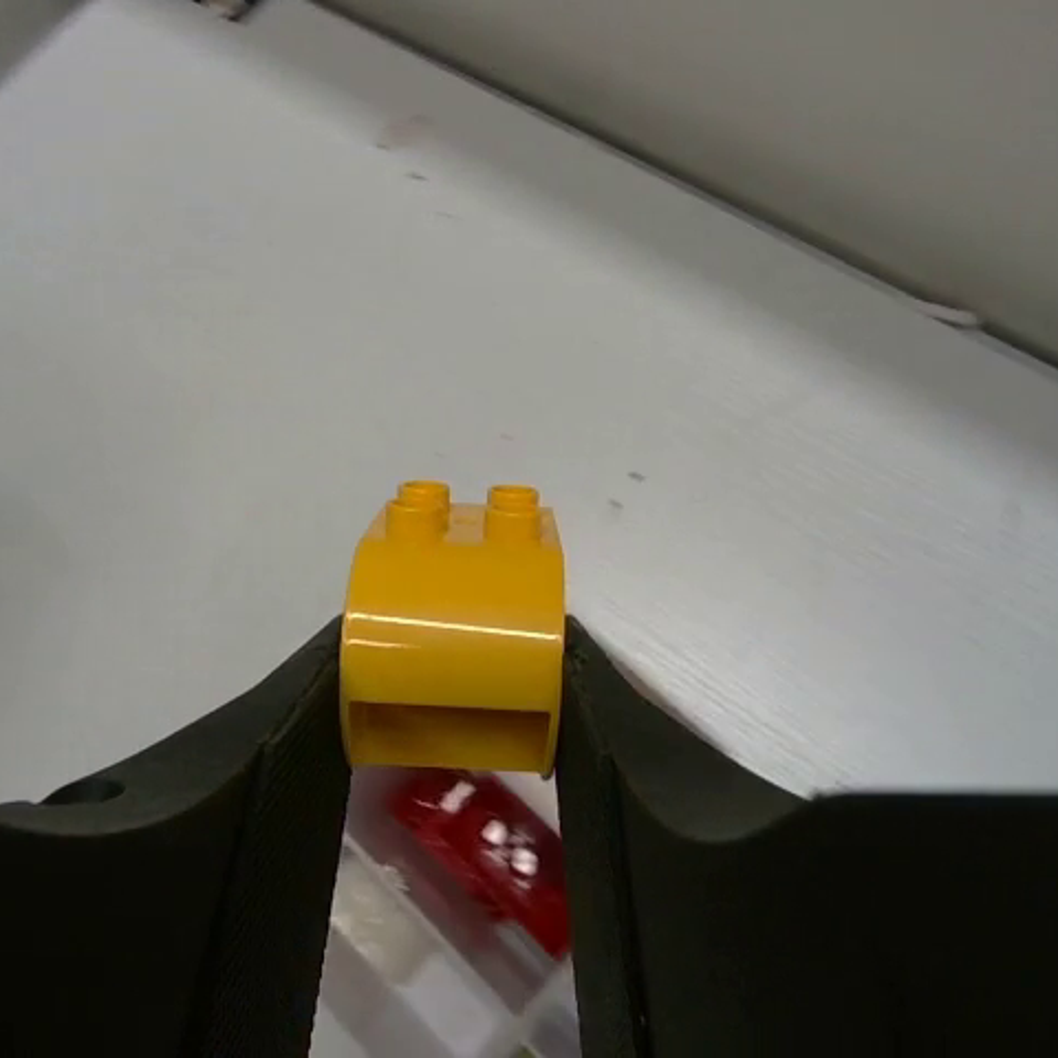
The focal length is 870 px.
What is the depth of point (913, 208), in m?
0.390
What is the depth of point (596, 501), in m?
0.406
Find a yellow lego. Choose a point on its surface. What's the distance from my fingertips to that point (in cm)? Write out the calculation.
Where the fingertips would meet: pixel (455, 638), depth ≈ 14.9 cm
Yellow lego: pixel (455, 607), depth ≈ 12.8 cm
Ahead = object depth − fingertip depth = 12.8 − 14.9 = -2.1 cm
Right of the fingertips ≈ 0.1 cm
Down from the fingertips ≈ -0.7 cm
Total distance = √(ahead² + right² + down²) = √((-2.1)² + 0.1² + (-0.7)²) = 2.2 cm
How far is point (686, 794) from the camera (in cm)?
7.6
